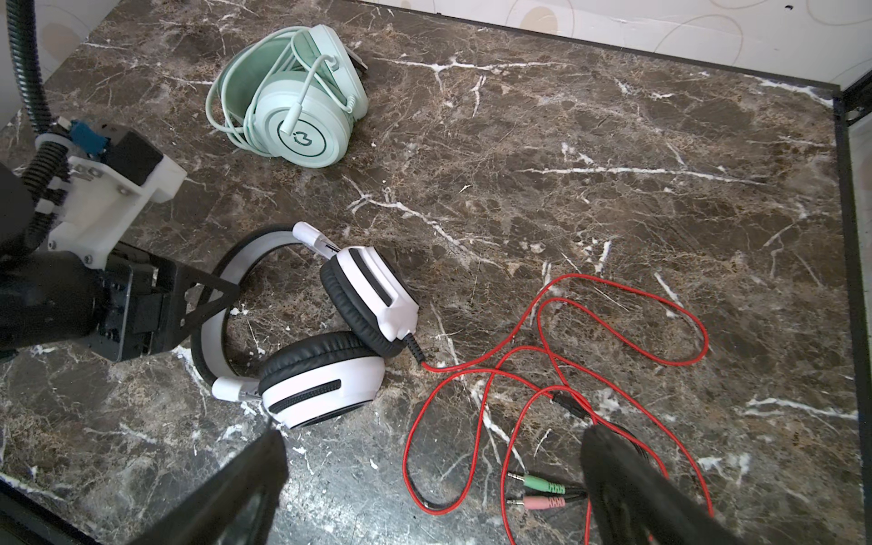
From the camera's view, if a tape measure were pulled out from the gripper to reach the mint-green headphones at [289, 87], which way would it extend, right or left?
left
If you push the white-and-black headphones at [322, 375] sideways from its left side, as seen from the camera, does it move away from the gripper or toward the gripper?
toward the gripper
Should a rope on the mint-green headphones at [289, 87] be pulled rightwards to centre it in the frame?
yes
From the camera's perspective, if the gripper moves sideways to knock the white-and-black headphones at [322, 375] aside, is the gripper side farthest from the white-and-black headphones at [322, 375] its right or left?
right
